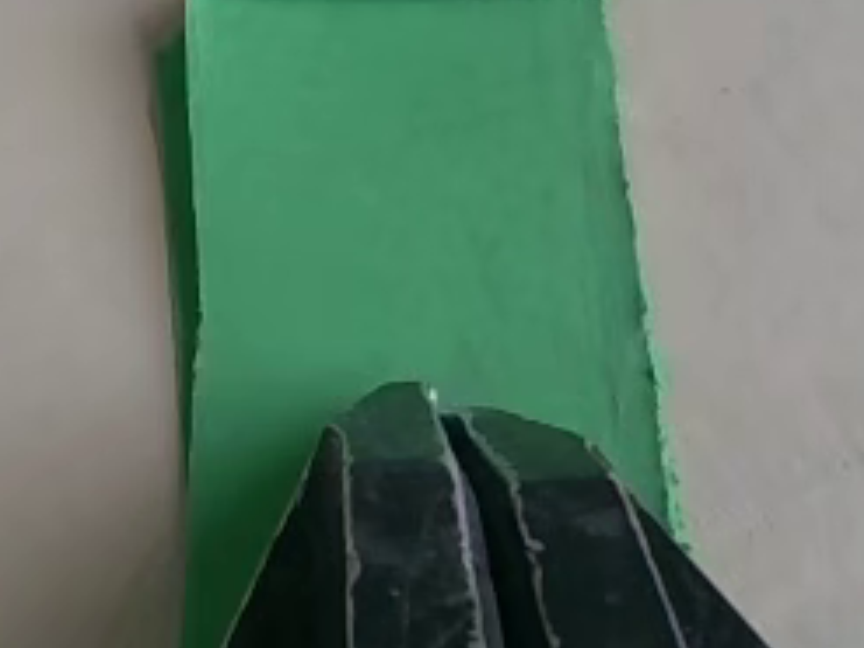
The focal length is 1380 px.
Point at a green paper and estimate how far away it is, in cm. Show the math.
Pixel: (397, 194)
Edge pixels: (167, 192), (626, 179)
Span in pixels = sqrt((626 - 167)^2 + (192 - 179)^2) = 459 px
Physical span ≈ 3.9 cm
Distance = focal length * physical span / span in pixels = 1380 * 3.9 / 459 = 11.7 cm
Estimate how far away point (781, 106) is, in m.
0.117
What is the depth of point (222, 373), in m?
0.109
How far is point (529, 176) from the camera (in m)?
0.115
